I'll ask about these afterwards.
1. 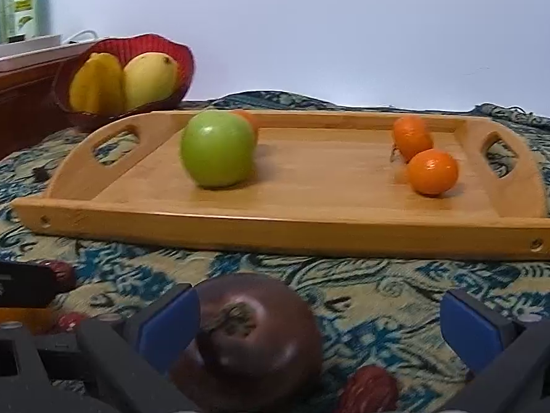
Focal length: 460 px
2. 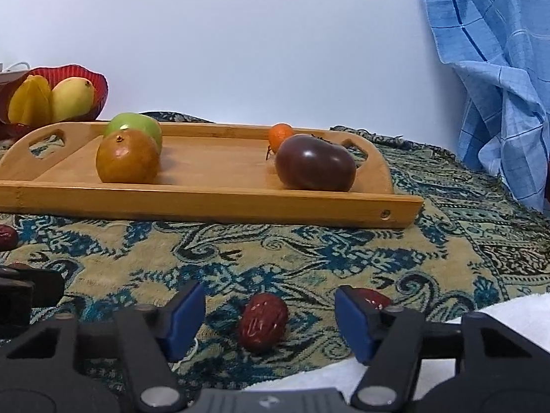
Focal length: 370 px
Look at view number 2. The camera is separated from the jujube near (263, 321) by 17.1 cm.
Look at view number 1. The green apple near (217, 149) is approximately 5.9 cm in width.
